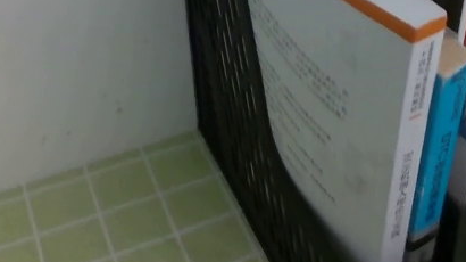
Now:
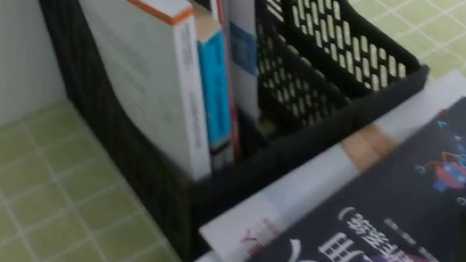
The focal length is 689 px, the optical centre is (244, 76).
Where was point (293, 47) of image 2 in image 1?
out of view
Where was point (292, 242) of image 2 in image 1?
out of view
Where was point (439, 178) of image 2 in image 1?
out of view
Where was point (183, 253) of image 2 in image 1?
out of view
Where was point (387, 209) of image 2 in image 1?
out of view
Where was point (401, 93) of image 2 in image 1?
out of view
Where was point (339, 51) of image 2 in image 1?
out of view
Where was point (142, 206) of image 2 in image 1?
out of view
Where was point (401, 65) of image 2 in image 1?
out of view
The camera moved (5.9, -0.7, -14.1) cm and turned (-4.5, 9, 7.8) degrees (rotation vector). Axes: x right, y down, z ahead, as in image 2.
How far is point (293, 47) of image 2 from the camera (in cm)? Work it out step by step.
In image 1: out of view, so can't triangulate
Depth by eye ≈ 75.7 cm
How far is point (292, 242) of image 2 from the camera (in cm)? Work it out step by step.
In image 1: out of view, so can't triangulate
Depth by eye ≈ 49.3 cm
